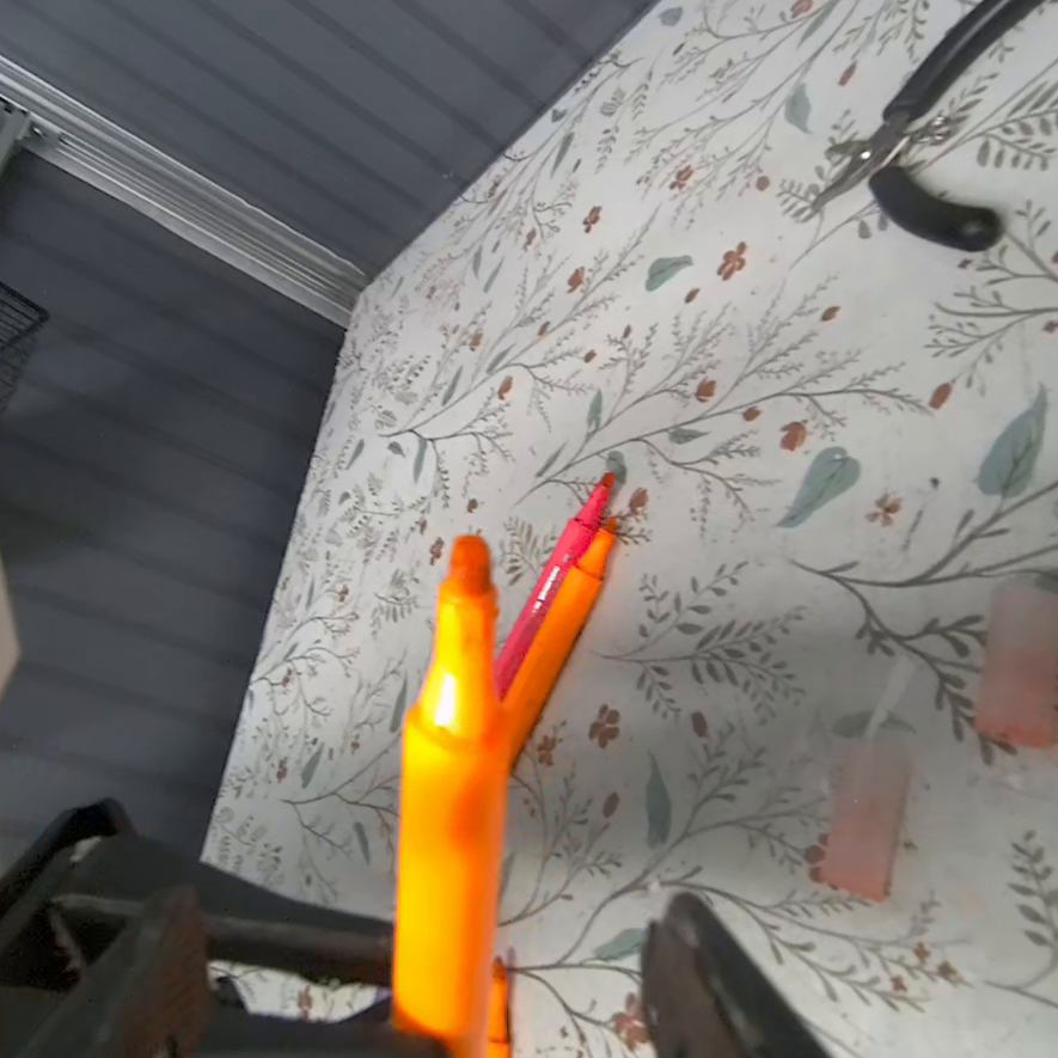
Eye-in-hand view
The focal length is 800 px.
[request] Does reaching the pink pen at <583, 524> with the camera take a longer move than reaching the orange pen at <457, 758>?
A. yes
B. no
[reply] A.
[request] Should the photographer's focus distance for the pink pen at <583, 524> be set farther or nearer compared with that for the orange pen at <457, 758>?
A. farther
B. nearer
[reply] A.
